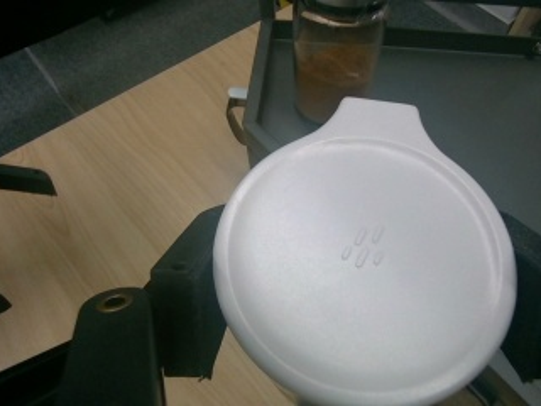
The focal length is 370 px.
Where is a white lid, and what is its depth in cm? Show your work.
Position in the image: (364, 257)
Endpoints: (255, 359), (476, 183)
Apparent size = √((476 - 255)² + (359 - 183)²) = 283 px
Actual size ≈ 6.4 cm
Depth = focal length × actual size / apparent size = 370 × 6.4 / 283 = 8.4 cm
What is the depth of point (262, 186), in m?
0.086
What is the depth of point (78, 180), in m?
0.461
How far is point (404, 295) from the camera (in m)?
0.077
